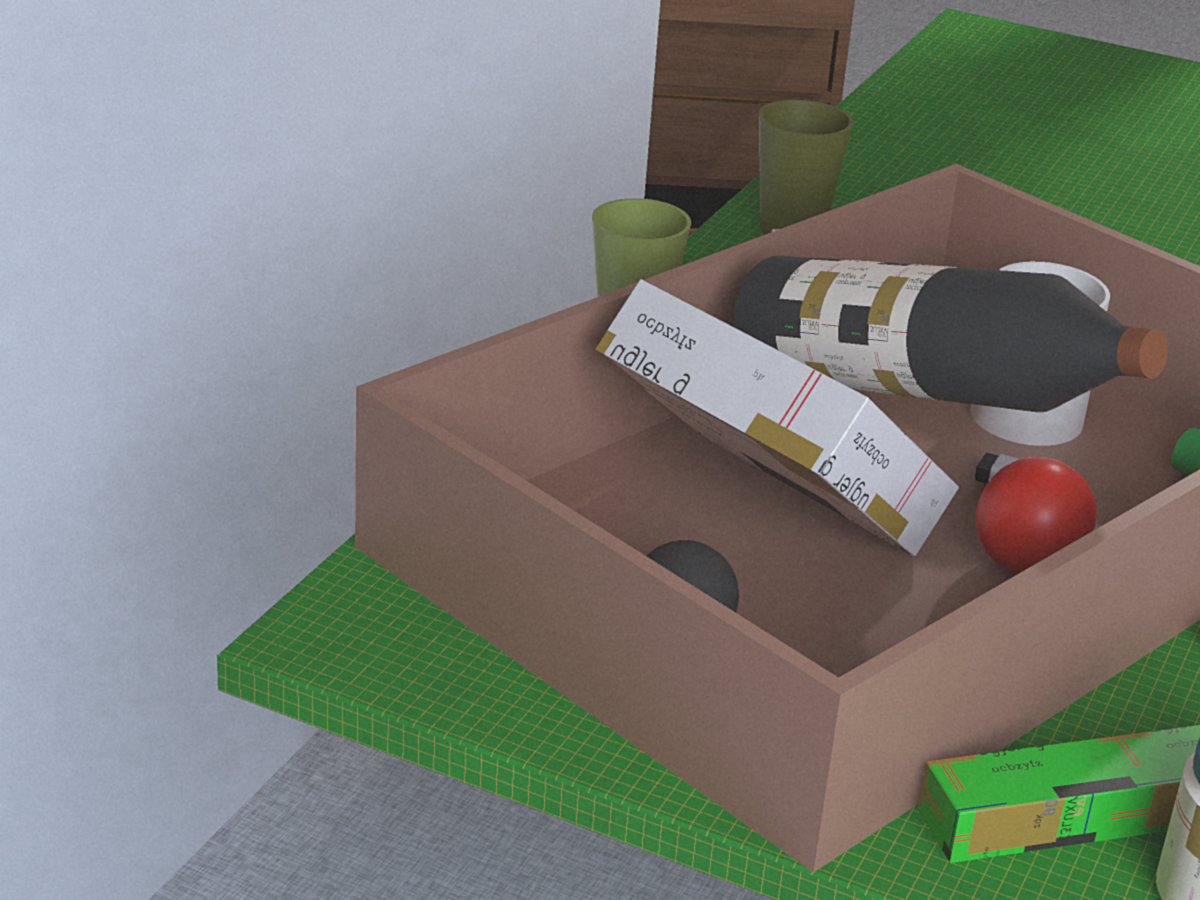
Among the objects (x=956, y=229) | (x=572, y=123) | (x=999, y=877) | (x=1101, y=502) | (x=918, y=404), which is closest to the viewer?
(x=999, y=877)

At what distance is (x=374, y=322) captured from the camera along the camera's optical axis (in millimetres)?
2121

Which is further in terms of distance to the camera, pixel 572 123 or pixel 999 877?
pixel 572 123

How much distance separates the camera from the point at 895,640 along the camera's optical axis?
133.8cm

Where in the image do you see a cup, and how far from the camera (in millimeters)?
(799, 160), 1787 millimeters

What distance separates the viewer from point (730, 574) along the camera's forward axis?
129.4 cm

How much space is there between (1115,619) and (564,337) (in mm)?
406

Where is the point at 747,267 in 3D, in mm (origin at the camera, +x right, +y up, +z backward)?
(107, 132, -1547)

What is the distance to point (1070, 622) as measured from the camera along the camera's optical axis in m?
1.249

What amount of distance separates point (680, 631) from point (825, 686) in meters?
0.105

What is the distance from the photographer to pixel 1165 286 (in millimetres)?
1580

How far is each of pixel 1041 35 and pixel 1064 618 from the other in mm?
1243

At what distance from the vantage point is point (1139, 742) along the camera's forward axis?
121.2 centimetres

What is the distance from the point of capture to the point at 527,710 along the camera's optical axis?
4.129ft

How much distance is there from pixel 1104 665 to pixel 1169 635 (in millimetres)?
76

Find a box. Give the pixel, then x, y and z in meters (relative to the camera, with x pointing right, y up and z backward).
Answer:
(779,416), at (0.111, 0.021, -1.324)

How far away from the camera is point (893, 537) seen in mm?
1390

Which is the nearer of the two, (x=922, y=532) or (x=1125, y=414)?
(x=922, y=532)

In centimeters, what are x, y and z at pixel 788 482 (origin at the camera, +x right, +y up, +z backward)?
(12.9, -2.2, -146.9)
